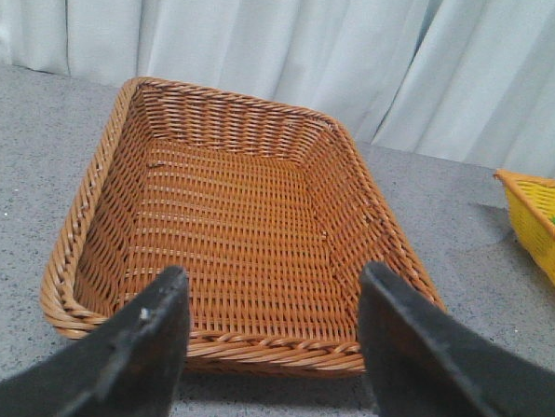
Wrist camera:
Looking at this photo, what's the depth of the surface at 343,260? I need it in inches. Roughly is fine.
15 in
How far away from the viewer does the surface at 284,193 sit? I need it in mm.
468 mm
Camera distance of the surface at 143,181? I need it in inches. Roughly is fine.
16 in
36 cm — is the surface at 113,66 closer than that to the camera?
nope
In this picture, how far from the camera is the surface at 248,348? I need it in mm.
235 mm
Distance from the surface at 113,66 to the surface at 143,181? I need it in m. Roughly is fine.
0.22 m
